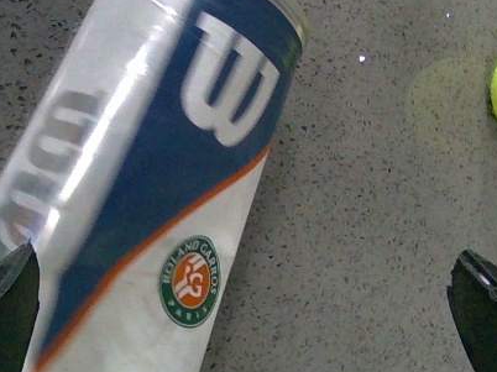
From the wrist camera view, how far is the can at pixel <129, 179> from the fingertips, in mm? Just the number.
45
